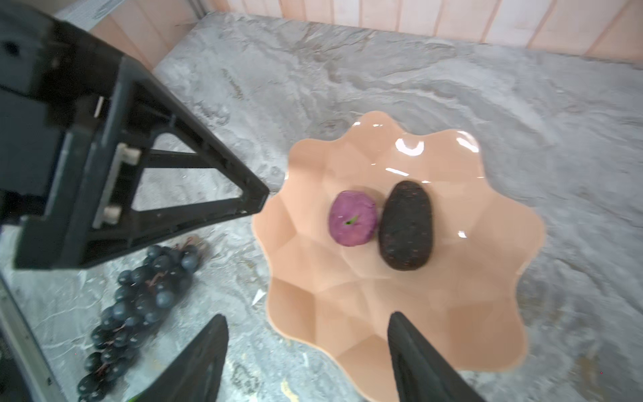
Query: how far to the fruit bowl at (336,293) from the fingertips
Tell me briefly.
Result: About 15.5 centimetres from the fruit bowl.
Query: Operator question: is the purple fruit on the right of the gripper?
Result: yes
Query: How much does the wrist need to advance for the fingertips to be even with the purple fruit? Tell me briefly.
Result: Still 13.8 centimetres.
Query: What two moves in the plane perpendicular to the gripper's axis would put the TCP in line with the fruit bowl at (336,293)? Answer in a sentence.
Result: Shift 3.4 centimetres right and 10.6 centimetres down.
